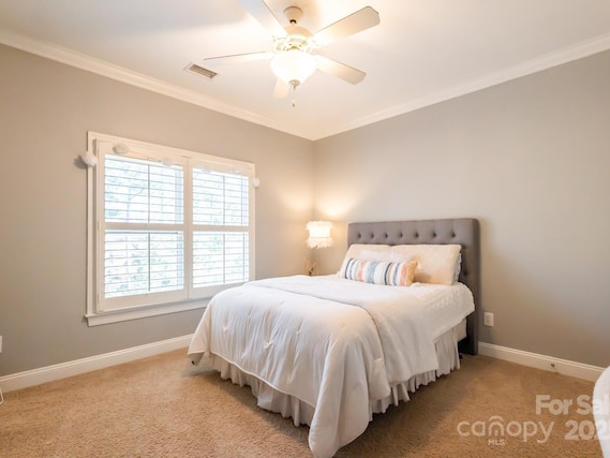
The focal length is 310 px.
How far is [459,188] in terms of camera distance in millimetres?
3141

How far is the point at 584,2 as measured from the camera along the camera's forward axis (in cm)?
200

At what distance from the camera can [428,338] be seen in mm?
2071

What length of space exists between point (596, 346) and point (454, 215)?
4.86 feet

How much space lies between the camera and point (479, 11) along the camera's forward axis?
208 centimetres

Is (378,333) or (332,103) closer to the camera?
(378,333)

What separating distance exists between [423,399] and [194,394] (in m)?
1.60

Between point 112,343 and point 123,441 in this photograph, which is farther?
point 112,343

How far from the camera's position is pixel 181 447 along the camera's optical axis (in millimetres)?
1673

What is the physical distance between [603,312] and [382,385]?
6.57ft

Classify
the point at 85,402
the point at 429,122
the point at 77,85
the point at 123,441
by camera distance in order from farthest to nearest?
the point at 429,122, the point at 77,85, the point at 85,402, the point at 123,441

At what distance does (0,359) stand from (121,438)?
1.30 m

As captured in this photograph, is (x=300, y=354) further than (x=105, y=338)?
No

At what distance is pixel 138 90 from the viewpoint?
2.95m

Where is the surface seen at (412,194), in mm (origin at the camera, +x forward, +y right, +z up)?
(3495, 1192, 383)

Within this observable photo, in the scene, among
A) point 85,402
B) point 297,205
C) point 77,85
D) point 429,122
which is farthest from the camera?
point 297,205

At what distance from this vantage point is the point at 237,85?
3072 millimetres

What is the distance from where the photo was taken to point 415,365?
6.25ft

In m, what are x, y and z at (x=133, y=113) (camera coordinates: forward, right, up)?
(2.91, -1.60, 1.08)

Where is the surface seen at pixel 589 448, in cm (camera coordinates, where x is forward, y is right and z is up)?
(166, 149, -116)

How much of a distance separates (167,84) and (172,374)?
8.72 feet

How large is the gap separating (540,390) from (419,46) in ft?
8.88

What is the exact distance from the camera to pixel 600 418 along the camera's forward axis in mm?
597
